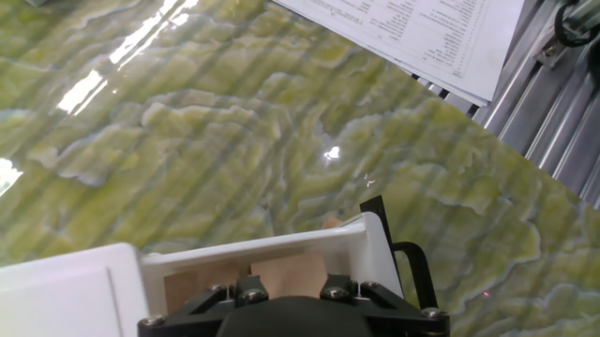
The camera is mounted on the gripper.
From this vantage point, how far off is the spot at [528, 87], in centimetres?
53.3

What's the depth of the spot at [104, 139] in this frame, in centimetres?
44.1

So how far away from us is the spot at [504, 58] in this picture, in centimetres?
53.8

Tell me how far into the scene the spot at [396, 235] sits, measured from the camera. Answer in centimetres.
45.6

Depth estimate for the spot at [153, 72], please. Answer in centimetres.
46.8

Give me the direct distance from the spot at [274, 97] to the spot at [528, 87]. Answer in centimetres.
32.0

